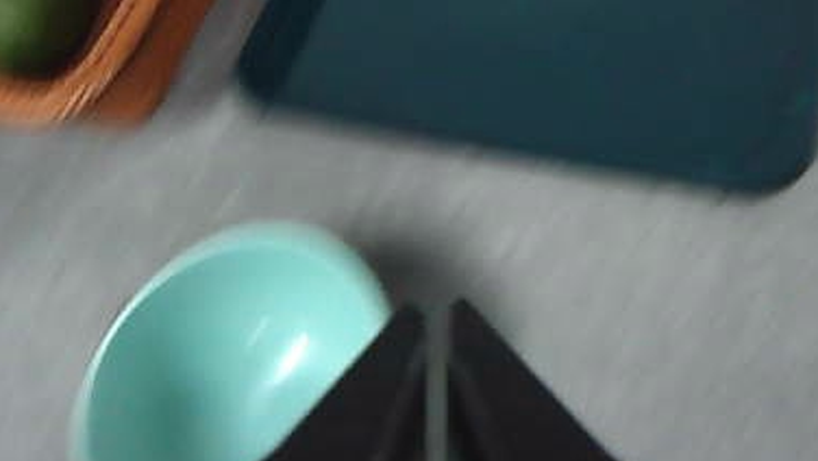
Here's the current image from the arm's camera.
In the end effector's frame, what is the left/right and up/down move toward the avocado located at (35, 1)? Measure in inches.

Left: 7.8 inches and down: 2.4 inches.

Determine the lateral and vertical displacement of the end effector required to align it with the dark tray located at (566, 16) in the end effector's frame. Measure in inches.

Right: 2.3 inches and down: 1.9 inches.

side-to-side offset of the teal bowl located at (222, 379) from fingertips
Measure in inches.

Left: 3.2 inches.

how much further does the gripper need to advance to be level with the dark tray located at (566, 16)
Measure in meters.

0.305 meters.

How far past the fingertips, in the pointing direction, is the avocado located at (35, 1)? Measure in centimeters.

37.2 centimeters.

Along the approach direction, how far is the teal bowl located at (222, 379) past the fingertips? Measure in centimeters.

21.4 centimeters.

